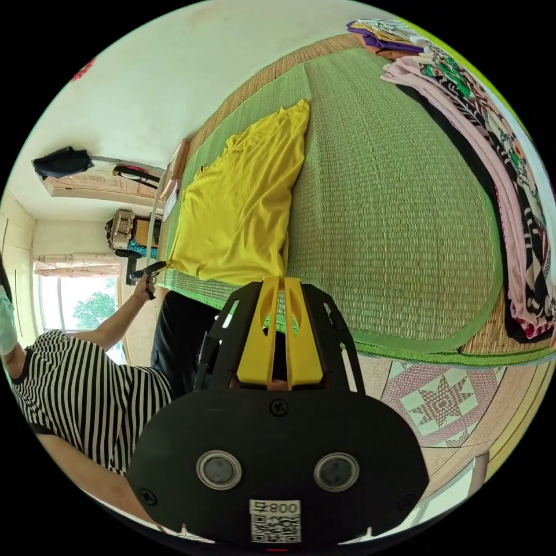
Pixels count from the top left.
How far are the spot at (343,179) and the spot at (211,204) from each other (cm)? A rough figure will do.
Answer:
35cm
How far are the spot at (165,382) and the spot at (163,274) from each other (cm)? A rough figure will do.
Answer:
62cm
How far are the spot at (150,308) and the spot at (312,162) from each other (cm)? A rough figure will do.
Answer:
340cm
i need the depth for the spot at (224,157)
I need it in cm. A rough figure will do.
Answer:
36cm
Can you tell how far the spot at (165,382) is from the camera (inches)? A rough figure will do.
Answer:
15in
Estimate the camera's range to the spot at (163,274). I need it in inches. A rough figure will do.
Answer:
31in
